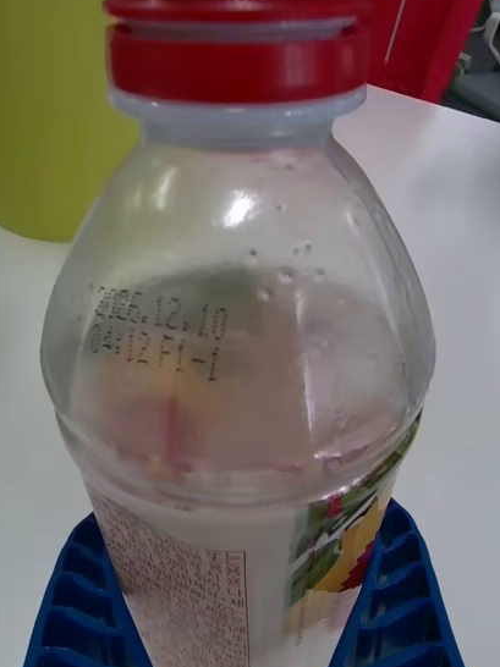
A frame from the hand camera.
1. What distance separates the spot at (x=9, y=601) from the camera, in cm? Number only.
19.5
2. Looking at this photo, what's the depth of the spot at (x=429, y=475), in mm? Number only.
263
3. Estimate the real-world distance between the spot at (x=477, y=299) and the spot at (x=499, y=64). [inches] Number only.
78.6
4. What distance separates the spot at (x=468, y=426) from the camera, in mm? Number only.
291
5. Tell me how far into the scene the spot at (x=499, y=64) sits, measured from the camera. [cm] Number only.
190.6
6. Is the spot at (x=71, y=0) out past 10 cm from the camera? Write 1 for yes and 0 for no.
1
